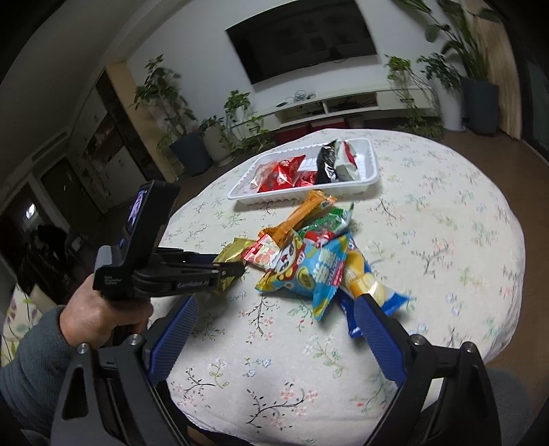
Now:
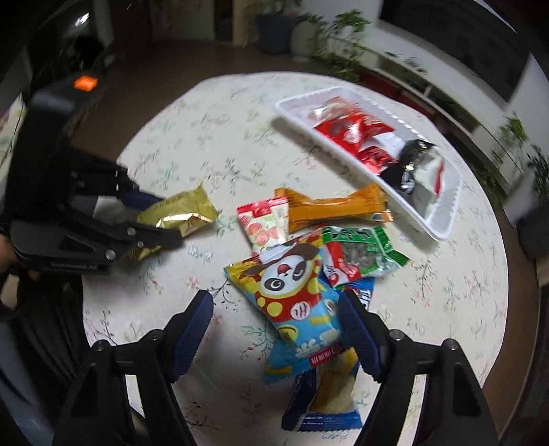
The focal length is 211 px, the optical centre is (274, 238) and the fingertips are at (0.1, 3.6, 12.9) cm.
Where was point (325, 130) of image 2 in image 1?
[265, 189]
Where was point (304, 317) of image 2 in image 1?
[303, 258]
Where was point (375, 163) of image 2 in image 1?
[308, 181]
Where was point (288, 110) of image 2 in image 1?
[237, 194]
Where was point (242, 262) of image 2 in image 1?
[263, 277]
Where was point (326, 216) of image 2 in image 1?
[294, 224]
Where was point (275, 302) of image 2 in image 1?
[288, 270]
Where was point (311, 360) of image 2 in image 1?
[332, 282]
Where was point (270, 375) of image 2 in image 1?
[320, 315]
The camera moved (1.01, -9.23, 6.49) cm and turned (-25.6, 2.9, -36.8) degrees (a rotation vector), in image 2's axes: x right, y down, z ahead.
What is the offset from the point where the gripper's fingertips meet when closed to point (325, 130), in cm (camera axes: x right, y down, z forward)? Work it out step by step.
Match in image 1: (265, 189)
Lens distortion: too large to triangulate
Estimated depth: about 23.0 cm
Right of the camera: about 6.2 cm
Down from the camera: about -13.3 cm
From the fingertips = (right, down, depth) - fingertips = (6.2, -13.3, 23.0) - (0.1, 3.6, 12.9) = (6.1, -16.9, 10.1) cm
Between the fingers? no
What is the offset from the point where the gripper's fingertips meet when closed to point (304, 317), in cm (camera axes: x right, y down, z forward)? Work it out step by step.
Match in image 1: (303, 258)
Lens distortion: small
Corrected for the turn = (303, 258) rotated by (25.6, -2.9, 36.8) degrees = (306, 178)
Shift in y = 178 - 317 = -139 px
Pixels from centre = 178 - 238 = -60 px
Depth = (focal length * move down - pixels from centre * move ahead) / shift = (211 * (-9.23) - (-60) * 6.49) / (-139) = (-1947.53 - (-389.4)) / (-139) = -1558.13 / (-139) = 11.2 cm
Right of the camera: about 1.7 cm
Down from the camera: about 4.4 cm
From the fingertips = (right, down, depth) - fingertips = (1.7, 4.4, 11.2) - (0.1, 3.6, 12.9) = (1.6, 0.8, -1.7) cm
Between the fingers? yes
